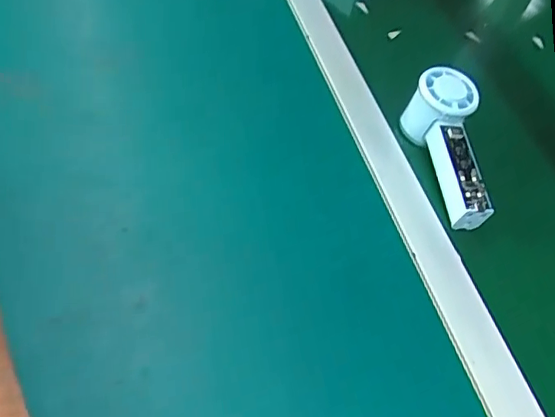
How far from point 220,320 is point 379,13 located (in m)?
0.418

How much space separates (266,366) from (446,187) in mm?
229

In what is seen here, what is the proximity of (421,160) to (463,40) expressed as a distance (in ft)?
0.702

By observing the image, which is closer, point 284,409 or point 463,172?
point 284,409

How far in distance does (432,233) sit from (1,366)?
1.113ft

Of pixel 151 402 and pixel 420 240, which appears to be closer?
pixel 151 402

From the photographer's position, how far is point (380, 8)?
612 mm

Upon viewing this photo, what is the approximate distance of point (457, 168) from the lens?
1.499 feet

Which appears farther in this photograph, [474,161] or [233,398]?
[474,161]

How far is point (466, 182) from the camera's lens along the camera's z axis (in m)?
0.450

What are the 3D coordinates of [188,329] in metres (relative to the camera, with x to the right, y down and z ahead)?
(-0.059, 0.081, 0.356)

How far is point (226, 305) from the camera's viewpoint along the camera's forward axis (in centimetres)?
36.5

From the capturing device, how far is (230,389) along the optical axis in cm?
34.2

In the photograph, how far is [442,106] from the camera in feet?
1.549

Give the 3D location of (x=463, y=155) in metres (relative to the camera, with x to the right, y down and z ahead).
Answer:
(0.161, -0.046, 0.463)

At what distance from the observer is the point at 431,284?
1.413 feet

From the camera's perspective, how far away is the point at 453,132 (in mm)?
472

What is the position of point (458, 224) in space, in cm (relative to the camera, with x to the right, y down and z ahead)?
(15.4, 1.3, 45.5)

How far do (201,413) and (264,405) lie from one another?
4.0cm

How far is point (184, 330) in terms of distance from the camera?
13.98 inches
